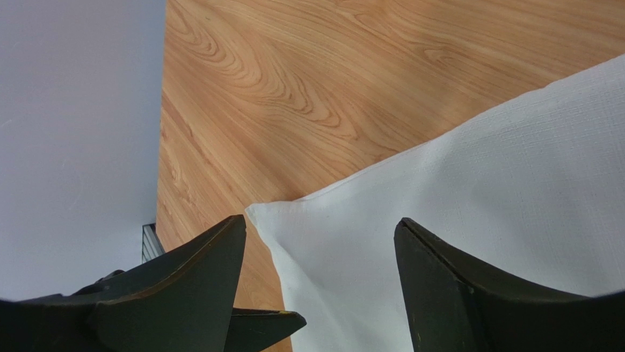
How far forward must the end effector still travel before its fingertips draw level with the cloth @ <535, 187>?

About 0.007 metres

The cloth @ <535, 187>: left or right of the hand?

Right

